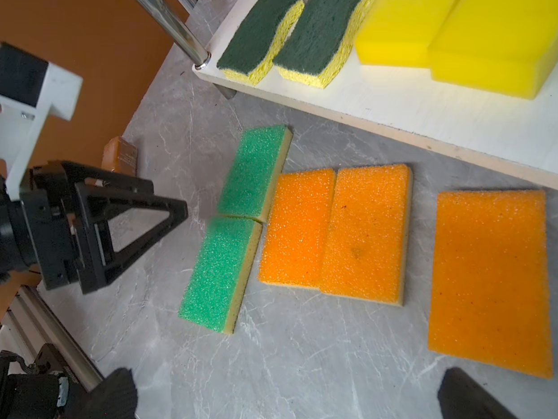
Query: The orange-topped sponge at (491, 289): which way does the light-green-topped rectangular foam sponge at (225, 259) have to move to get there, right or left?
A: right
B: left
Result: A
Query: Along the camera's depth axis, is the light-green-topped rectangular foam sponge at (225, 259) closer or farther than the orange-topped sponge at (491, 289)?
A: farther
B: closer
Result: A
